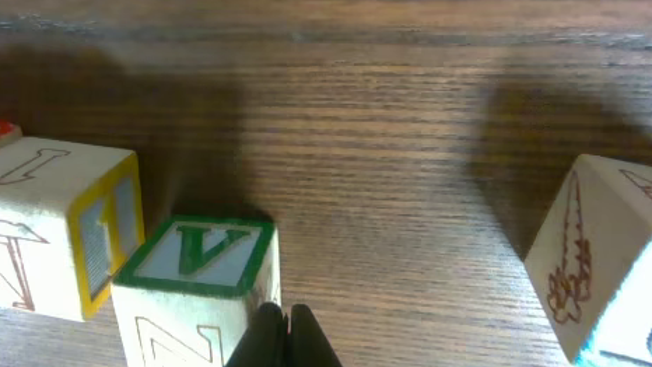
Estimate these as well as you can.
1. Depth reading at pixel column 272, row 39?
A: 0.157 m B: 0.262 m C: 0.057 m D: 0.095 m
D
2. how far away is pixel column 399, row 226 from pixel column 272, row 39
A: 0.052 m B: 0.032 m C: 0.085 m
A
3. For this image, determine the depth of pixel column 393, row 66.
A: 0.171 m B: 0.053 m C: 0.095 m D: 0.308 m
C
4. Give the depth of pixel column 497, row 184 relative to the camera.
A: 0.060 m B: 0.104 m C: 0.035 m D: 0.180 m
B
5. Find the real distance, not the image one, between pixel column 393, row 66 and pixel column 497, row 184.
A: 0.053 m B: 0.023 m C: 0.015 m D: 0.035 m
D
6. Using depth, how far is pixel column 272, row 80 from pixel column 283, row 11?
0.015 m
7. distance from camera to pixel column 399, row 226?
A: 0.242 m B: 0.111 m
B
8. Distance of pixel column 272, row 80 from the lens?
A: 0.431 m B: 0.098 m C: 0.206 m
B
